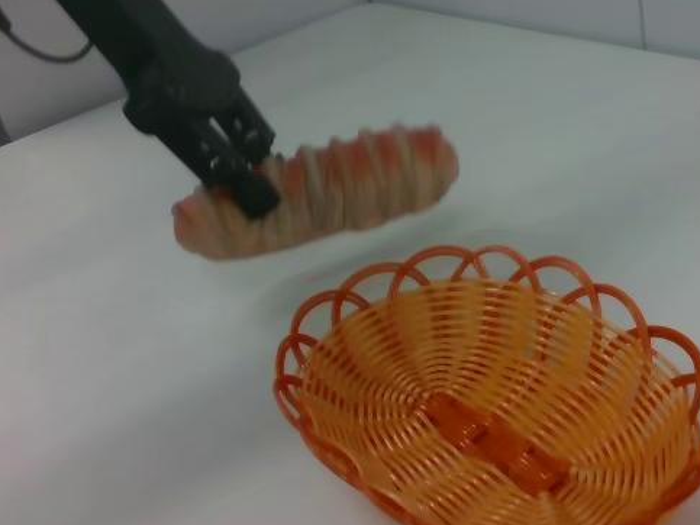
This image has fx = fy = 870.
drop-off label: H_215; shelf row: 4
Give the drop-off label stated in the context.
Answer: H_215
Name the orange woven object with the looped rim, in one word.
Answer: Basket
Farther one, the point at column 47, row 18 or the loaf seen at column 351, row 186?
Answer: the point at column 47, row 18
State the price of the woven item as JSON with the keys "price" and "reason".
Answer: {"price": null, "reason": "The photo doesn't show what it cost, so I can't tell."}
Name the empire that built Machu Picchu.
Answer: The Inca Empire
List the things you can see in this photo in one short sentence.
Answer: A black gripper holds a bread-like item above a white surface, next to an orange woven basket.
